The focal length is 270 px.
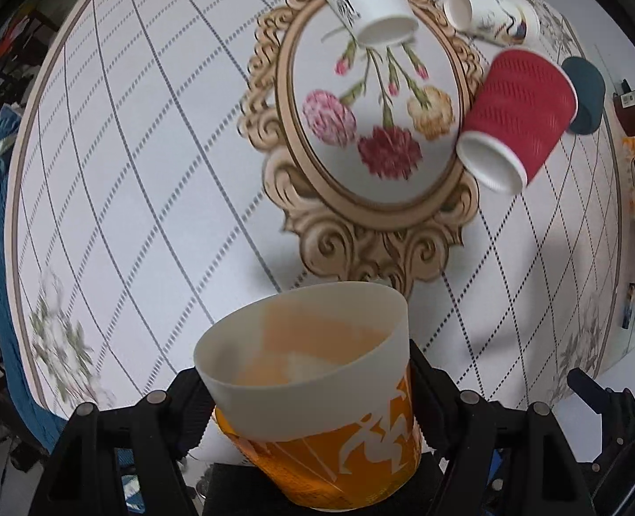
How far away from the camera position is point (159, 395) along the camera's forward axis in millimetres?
72

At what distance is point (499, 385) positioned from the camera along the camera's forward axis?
24.5 cm

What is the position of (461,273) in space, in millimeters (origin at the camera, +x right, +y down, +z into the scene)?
(136, 14, 229)

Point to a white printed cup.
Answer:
[366,8]

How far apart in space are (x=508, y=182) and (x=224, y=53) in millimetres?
300

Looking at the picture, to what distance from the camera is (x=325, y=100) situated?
0.689 ft

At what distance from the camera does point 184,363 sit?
0.719ft

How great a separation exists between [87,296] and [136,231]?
0.101m

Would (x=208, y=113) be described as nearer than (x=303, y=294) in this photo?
No

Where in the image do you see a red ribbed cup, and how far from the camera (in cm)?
(517, 118), 16.0 cm

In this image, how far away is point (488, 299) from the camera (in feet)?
0.766

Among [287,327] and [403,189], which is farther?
[403,189]

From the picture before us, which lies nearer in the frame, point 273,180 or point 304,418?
point 304,418

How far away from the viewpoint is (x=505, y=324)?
0.780 feet

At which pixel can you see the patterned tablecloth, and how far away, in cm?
(154,167), 20.5 cm

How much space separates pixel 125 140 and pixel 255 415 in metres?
0.271

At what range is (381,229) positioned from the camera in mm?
222

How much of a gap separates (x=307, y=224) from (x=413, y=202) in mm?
94

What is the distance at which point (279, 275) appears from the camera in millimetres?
220

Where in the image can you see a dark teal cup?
[583,94]

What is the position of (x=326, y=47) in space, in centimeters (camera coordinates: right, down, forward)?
(1.0, -20.5, 20.5)
